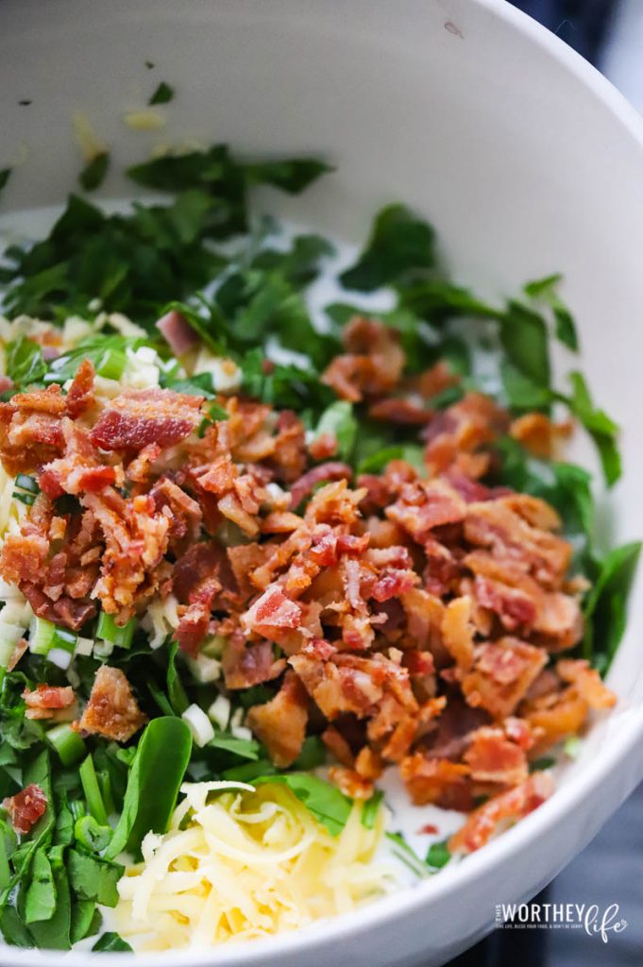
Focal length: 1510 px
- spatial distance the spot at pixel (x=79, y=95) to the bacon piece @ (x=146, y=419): 10 centimeters
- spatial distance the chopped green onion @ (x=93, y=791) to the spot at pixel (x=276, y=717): 5 centimeters
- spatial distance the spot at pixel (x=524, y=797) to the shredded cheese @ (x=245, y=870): 8 centimeters
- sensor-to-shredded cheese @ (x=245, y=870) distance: 38 centimeters
